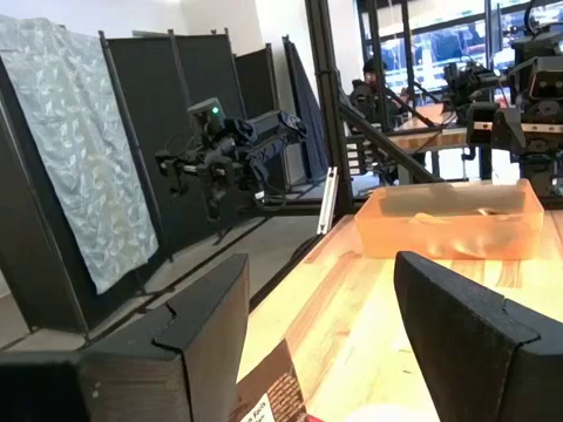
distance camera to point (x=143, y=303): 2.59 metres
shallower of point (x=85, y=122) and point (x=287, y=301): point (x=287, y=301)
depth diff point (x=264, y=69) - point (x=397, y=141): 2.14 metres
distant one of point (x=392, y=271), point (x=140, y=108): point (x=140, y=108)
